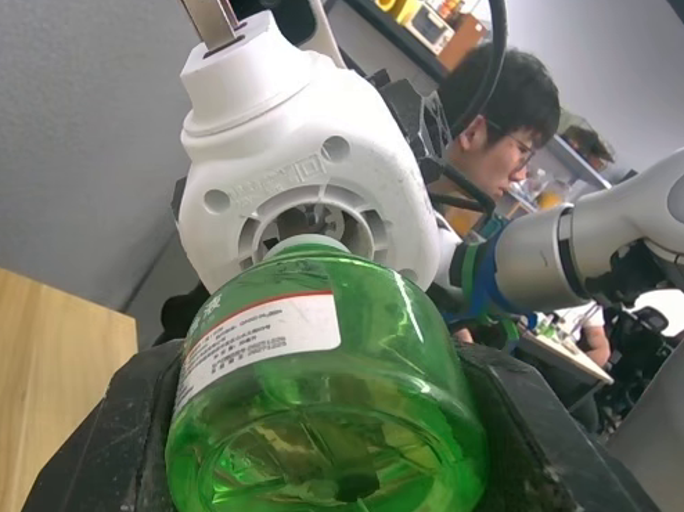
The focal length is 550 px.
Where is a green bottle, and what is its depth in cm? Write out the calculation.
Position in the image: (327, 443)
Opposite edges: (167, 458), (456, 358)
Size in the image = sqrt((456 - 167)**2 + (458 - 358)**2) = 306 px
Actual size ~ 4.1 cm
Depth = focal length * actual size / size in the image = 550 * 4.1 / 306 = 7.4 cm
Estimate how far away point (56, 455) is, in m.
0.06
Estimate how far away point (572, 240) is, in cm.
29.8
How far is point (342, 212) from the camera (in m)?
0.12
